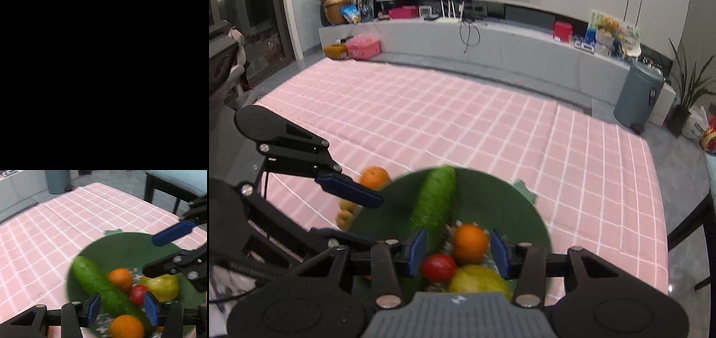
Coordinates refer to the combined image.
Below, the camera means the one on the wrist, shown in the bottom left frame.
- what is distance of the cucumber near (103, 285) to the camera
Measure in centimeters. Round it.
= 21
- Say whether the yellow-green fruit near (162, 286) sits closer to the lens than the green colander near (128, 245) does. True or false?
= true
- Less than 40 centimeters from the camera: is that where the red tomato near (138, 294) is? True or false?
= true
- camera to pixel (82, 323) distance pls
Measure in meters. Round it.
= 0.11
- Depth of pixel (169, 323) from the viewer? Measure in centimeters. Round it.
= 8
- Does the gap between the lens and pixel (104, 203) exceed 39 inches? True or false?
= false
